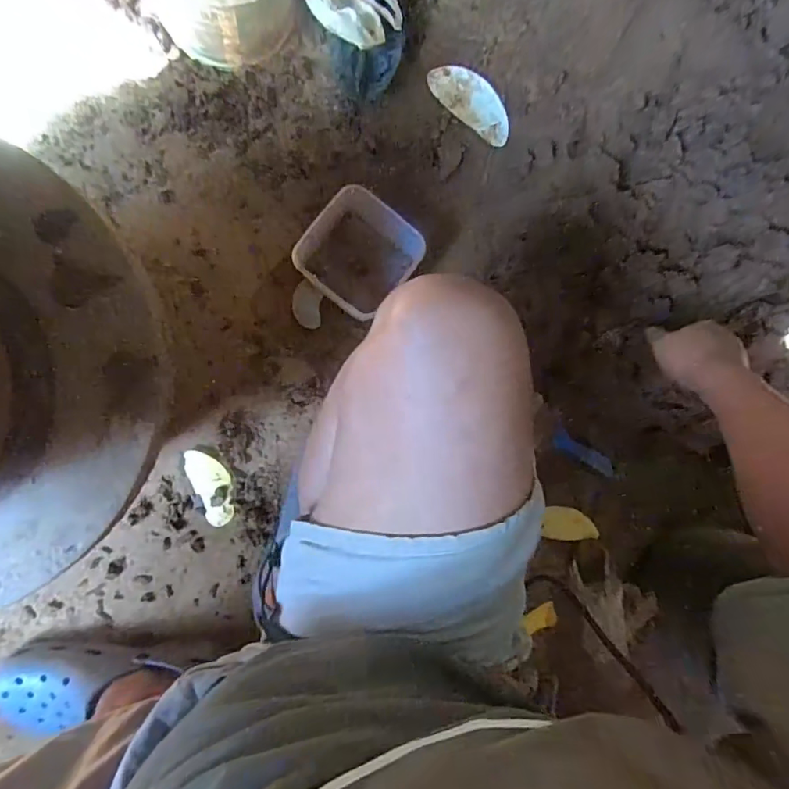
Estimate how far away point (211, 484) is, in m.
0.681
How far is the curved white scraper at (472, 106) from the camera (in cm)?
70.8
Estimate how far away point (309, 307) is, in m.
0.684
